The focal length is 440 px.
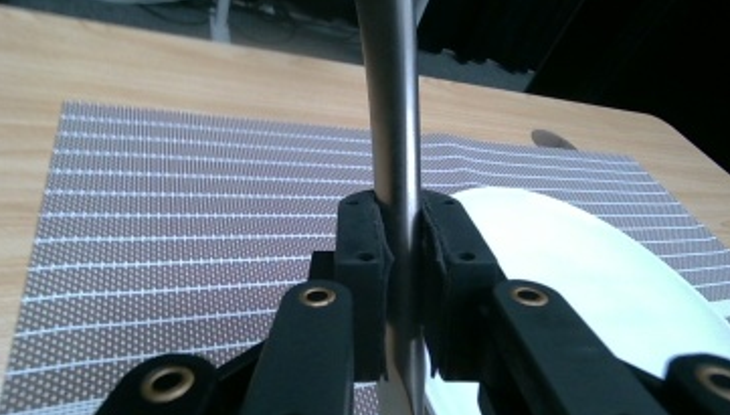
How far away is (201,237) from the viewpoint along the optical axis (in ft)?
0.610

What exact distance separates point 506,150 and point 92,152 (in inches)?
10.76

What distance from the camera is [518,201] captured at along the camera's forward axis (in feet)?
0.860

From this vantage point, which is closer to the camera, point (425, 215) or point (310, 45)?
point (425, 215)

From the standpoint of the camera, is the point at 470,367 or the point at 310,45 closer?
the point at 470,367

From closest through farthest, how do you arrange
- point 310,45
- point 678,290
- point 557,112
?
1. point 678,290
2. point 557,112
3. point 310,45

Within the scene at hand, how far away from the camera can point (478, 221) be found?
24.3 centimetres

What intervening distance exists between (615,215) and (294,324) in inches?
12.91

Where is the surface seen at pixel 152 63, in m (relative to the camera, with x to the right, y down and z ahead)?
(-0.128, -0.087, 0.260)

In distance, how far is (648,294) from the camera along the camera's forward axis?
258 mm

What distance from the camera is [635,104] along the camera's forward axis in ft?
4.217

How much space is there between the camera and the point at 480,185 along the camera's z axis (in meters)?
0.289

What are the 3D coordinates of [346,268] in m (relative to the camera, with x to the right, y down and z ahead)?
(-0.003, 0.011, 0.076)

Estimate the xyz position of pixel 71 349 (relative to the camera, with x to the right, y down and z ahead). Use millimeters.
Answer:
(-95, 46, 138)

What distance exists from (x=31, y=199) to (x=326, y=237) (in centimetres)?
12.3

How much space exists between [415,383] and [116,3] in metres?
1.779

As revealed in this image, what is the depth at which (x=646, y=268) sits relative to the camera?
0.265 m

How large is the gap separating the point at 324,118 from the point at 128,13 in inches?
59.73

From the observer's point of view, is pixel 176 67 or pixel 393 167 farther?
pixel 176 67

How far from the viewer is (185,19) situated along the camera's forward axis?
1.542 metres

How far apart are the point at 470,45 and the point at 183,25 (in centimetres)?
134.1

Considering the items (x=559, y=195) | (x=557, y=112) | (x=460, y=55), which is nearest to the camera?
(x=559, y=195)

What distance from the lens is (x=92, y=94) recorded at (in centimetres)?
22.3
